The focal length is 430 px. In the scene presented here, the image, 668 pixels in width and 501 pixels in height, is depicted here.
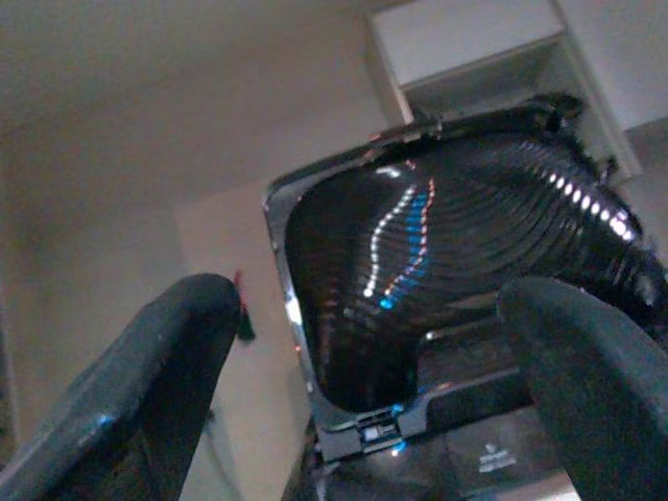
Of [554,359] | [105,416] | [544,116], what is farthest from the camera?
[544,116]

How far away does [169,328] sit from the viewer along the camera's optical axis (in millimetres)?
71

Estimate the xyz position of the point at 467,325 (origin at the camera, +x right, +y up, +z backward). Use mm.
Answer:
(165, -89, -532)

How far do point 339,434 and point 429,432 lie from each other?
11.4 centimetres

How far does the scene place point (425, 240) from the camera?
0.567 m

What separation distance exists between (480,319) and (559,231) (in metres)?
0.154

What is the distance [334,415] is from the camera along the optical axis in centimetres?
53.9

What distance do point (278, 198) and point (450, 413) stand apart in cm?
39.1

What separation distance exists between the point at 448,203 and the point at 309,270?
0.703 ft

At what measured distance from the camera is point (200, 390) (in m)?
0.083

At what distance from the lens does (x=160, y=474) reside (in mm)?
68

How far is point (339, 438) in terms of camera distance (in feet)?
1.755

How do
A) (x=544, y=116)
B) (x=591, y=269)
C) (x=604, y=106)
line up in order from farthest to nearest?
1. (x=604, y=106)
2. (x=544, y=116)
3. (x=591, y=269)

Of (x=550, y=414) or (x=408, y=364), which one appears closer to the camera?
(x=550, y=414)

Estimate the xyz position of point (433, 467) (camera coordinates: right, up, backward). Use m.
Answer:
(0.123, -0.266, -0.531)

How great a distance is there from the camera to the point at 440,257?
1.822 feet

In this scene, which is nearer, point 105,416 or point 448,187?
point 105,416

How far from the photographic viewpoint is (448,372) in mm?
545

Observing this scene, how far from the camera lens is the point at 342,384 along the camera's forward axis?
0.541 metres

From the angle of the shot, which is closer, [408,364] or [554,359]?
[554,359]

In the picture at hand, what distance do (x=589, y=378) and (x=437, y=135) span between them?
626 millimetres

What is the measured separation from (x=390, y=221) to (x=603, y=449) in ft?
1.724

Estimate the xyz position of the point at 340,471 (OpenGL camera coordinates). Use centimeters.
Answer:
(0.6, -25.9, -50.8)
